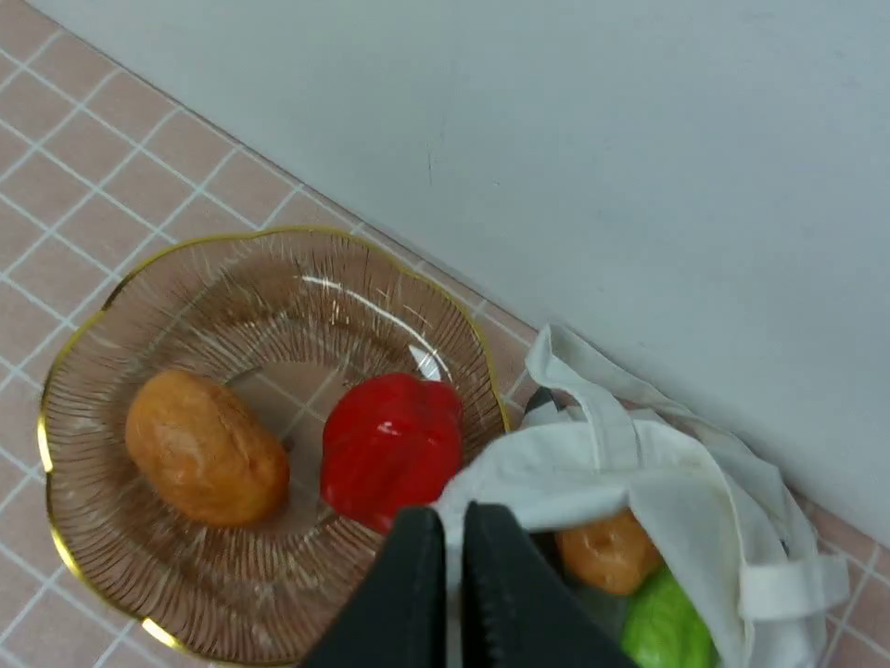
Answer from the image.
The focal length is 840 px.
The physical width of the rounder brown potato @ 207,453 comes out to 62 mm.
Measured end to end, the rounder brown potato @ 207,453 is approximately 93 mm.
